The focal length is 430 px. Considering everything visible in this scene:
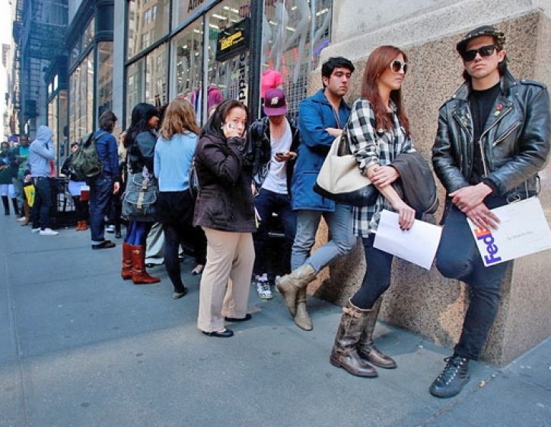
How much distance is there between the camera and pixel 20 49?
44.1m

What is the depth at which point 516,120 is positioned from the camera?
217 centimetres

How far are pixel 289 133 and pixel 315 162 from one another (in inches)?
26.8

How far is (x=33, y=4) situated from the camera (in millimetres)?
25562

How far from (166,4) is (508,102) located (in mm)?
8716

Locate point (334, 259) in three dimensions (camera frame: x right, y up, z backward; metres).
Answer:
(0.47, -0.37, -3.39)

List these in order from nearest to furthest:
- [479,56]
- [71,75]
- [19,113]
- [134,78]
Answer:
[479,56]
[134,78]
[71,75]
[19,113]

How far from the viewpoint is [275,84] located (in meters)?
5.56

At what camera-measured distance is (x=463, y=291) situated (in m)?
2.86

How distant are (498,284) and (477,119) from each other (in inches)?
36.2

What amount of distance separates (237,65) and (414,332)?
193 inches

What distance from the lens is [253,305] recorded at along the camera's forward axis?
392cm

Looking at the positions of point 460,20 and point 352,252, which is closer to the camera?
point 460,20

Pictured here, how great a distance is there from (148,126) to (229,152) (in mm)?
2038

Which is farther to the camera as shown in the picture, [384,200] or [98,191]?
[98,191]

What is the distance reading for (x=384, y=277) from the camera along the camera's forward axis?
8.13ft

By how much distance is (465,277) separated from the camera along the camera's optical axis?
240cm

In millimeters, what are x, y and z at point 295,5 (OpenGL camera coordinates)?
(263, 2703, -5559)

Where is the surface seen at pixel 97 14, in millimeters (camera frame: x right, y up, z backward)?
(-5390, 6037, -12938)

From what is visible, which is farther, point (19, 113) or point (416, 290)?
point (19, 113)

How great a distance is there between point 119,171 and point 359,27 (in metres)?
4.36

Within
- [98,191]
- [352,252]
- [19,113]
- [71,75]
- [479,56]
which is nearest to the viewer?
[479,56]

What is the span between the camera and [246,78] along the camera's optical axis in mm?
6285
